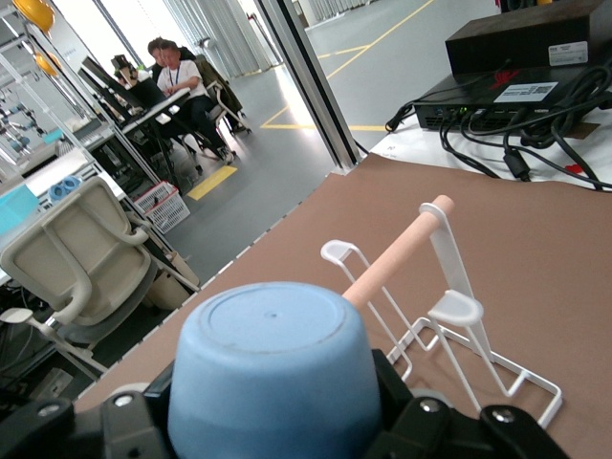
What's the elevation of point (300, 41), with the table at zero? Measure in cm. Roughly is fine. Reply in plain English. Its height is 24 centimeters.
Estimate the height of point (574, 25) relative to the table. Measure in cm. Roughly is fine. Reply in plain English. Its height is 10 centimeters.
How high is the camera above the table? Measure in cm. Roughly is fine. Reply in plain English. It's 32 centimeters up.
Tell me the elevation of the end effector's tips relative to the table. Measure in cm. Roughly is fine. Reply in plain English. The tips are 19 centimeters up.
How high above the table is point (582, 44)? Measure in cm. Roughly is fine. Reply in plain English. Its height is 7 centimeters.
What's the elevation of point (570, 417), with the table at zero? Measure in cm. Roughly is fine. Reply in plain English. Its height is 0 centimeters.
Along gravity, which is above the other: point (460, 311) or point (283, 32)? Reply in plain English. Point (283, 32) is higher.
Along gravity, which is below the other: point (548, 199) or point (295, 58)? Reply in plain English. Point (548, 199) is lower.
